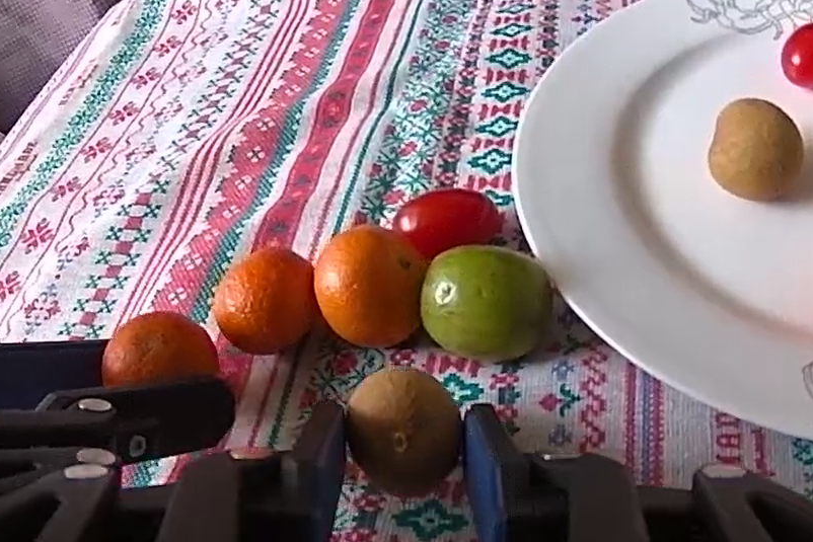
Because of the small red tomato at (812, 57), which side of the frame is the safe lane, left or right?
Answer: left
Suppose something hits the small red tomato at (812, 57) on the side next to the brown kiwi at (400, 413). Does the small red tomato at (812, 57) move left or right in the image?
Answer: right
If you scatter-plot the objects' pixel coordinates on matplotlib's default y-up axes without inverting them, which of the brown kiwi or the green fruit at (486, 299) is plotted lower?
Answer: the green fruit
